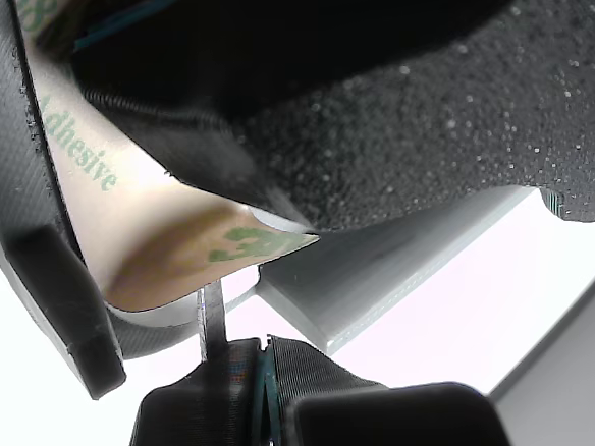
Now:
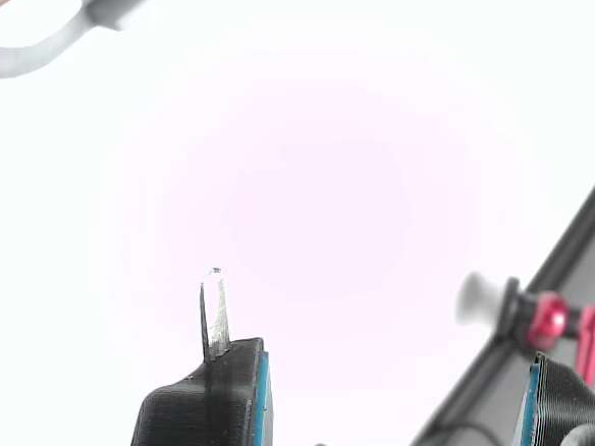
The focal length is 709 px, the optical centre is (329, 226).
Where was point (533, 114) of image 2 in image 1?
[515, 303]
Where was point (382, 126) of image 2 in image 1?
[406, 323]
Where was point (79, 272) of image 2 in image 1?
out of view
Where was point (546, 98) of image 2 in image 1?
[531, 287]
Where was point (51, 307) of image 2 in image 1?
out of view
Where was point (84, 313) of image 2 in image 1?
out of view
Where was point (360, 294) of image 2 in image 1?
out of view
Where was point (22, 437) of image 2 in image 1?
out of view
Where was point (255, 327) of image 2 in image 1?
out of view
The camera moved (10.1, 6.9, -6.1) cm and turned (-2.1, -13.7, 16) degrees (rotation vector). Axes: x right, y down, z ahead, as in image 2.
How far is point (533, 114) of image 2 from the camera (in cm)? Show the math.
Same point in image 1: (515, 303)
Lens distortion: too large to triangulate
Estimated depth ≈ 51.3 cm
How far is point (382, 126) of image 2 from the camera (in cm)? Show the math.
Same point in image 1: (406, 323)
Lens distortion: small
With the camera's turn undone = (406, 323) rotated by (2.1, 13.7, -16) degrees = (605, 251)
Parallax in x = 605 - 382 = 223 px
Pixels from centre = 605 - 329 = 276 px
Depth = (focal length * move right - pixels from centre * move ahead) / parallax = (709 * 10.1 - 276 * (-6.1)) / 223 = (7160.9 - (-1683.6)) / 223 = 8844.5 / 223 = 39.7 cm
